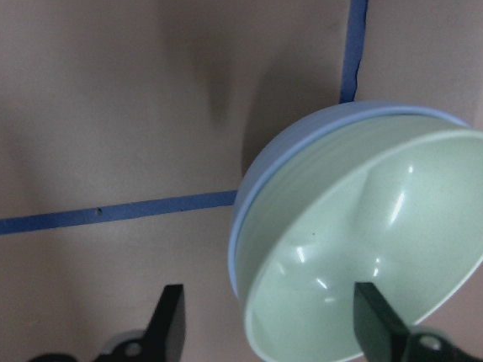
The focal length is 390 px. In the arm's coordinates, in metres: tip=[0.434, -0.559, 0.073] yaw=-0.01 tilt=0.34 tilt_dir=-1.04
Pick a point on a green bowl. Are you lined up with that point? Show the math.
Green bowl: pixel (391, 202)
Where the gripper would land: (235, 208)
Offset right in the image ≈ 0.087 m
Offset up in the image ≈ 0.004 m
Image right, in the arm's axes = (cos(yaw), sin(yaw)) = (cos(-0.01), sin(-0.01)) = (1.000, -0.010)
Image up, in the arm's axes = (-sin(yaw), cos(yaw)) = (0.010, 1.000)
Move = offset right × image right + offset up × image up = 0.087 × (1.000, -0.010) + 0.004 × (0.010, 1.000) = (0.087, 0.003) m
New position = tip + move = (0.434, -0.559) + (0.087, 0.003) = (0.521, -0.556) m
Distance to move = √(0.087² + 0.003²) = 0.087 m
Lined up (within 0.02 m)? 0.087 ≥ 0.02, so no
